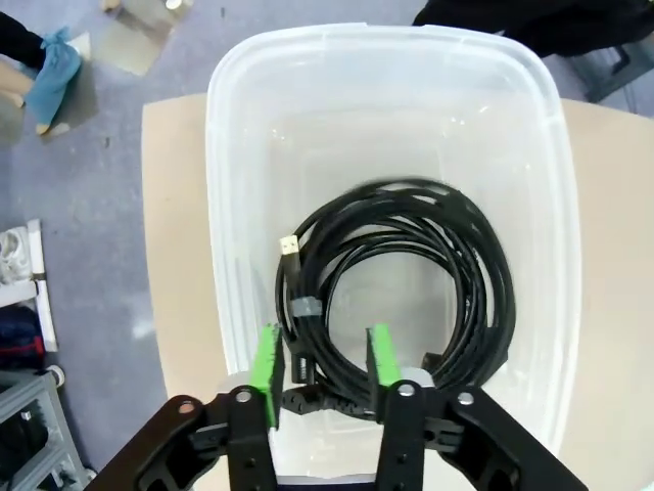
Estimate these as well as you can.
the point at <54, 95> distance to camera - 102 cm
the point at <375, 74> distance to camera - 22 cm
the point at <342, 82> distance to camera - 23 cm
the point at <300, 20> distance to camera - 111 cm
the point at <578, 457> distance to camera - 34 cm
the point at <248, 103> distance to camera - 21 cm
